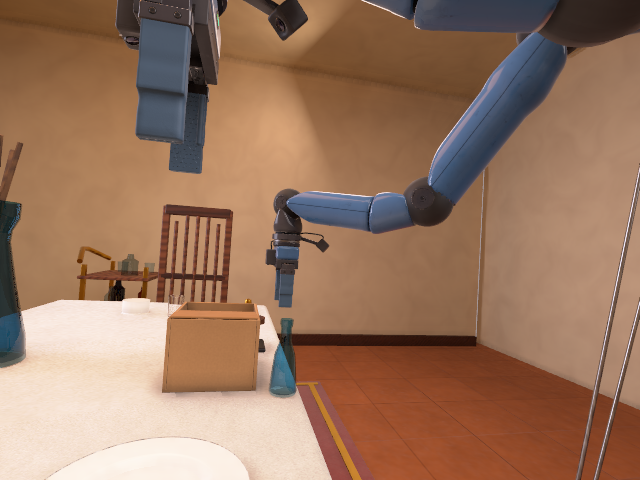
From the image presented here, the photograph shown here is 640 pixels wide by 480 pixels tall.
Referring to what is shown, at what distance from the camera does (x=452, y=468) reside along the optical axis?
5.998 feet

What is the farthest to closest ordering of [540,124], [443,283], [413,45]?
1. [443,283]
2. [540,124]
3. [413,45]

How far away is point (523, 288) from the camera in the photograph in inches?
155.87

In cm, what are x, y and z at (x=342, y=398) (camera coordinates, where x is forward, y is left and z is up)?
(261.6, -16.6, -116.8)

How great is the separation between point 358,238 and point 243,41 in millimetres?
2440

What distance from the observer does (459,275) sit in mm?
4513

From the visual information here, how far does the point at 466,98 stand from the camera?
15.011 ft

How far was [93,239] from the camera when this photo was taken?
3.637 meters

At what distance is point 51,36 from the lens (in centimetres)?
358.6

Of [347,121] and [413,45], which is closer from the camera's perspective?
[413,45]

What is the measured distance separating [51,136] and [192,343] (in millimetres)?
3908

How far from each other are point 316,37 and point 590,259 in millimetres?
3307

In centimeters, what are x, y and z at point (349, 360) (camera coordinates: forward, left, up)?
(354.7, -29.5, -120.4)

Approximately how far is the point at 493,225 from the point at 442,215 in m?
4.322

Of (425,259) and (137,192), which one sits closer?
(137,192)

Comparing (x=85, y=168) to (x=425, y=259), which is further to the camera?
(x=425, y=259)

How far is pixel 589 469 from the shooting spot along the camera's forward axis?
1.896 m

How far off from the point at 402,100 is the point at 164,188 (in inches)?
117.52

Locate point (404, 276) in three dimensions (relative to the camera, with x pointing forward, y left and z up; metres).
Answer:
(4.354, -1.036, -0.448)

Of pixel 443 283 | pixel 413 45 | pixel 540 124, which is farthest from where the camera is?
pixel 443 283

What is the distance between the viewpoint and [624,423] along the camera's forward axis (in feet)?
8.167

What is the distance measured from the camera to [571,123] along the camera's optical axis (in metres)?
3.505

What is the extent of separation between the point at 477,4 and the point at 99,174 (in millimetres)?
4198
